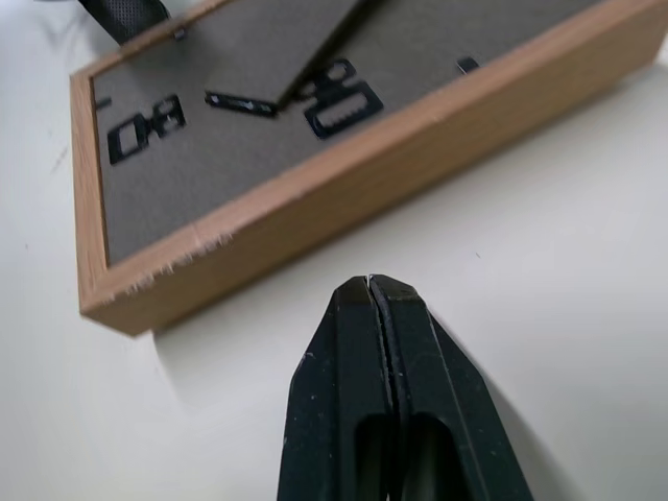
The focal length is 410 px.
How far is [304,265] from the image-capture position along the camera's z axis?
0.13 meters

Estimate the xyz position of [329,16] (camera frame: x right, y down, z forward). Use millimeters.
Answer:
(0, -81, 140)

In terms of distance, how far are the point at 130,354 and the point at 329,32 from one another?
0.402 feet

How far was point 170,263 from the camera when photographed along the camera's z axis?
108mm

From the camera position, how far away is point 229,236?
108mm

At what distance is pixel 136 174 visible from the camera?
0.448 feet

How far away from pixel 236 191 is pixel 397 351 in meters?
0.07

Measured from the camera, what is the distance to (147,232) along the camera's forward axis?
0.12 m

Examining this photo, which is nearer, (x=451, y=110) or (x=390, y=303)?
(x=390, y=303)

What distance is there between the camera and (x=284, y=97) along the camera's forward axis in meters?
0.13

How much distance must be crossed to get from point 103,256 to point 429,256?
93 millimetres

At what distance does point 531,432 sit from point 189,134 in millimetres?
131

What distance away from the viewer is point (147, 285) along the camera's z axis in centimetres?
10.9

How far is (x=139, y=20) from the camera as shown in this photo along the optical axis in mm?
199

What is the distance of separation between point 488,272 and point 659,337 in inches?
1.51

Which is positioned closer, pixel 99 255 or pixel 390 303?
pixel 390 303

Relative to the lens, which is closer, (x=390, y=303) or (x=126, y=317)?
(x=390, y=303)

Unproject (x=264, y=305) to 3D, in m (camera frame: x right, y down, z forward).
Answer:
(-0.019, 0.017, 0.124)

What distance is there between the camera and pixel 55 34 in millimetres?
275

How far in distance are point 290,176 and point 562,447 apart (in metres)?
0.09

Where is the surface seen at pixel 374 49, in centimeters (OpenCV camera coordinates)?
(1.5, -6.5, 13.2)
